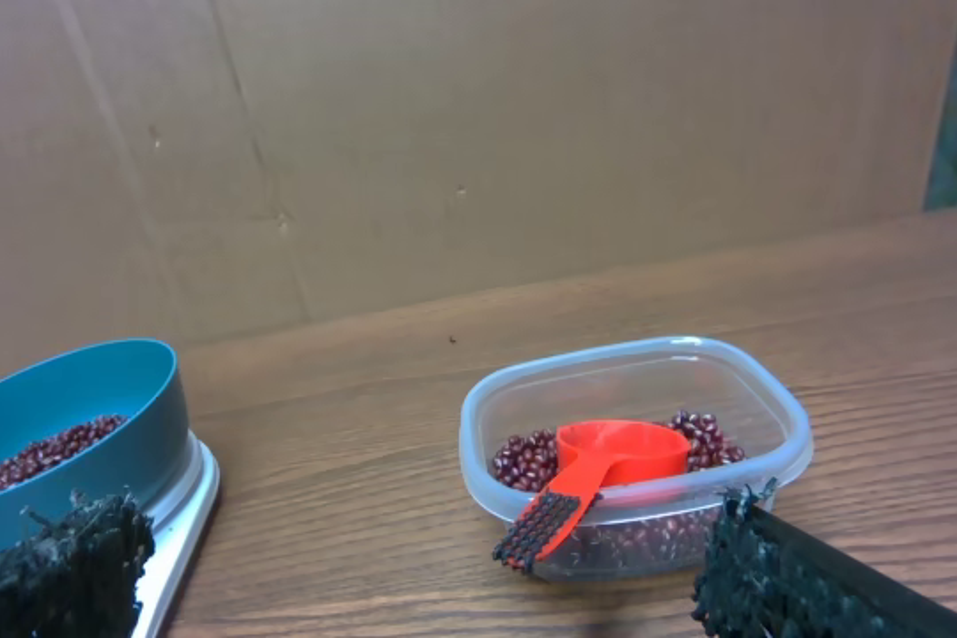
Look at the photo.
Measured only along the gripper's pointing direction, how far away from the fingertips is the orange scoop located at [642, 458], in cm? 14.1 cm
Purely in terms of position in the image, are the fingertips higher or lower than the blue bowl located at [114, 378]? lower
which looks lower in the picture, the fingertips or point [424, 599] point [424, 599]
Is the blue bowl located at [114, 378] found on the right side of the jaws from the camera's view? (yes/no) no
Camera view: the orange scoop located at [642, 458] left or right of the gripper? right
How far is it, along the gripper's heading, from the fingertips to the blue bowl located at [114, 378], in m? 0.292 m
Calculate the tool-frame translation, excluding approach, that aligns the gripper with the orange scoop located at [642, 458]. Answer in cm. 9.4 cm right, then 9.7 cm down
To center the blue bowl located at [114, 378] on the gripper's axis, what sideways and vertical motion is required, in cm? 23.9 cm left, then 14.6 cm down
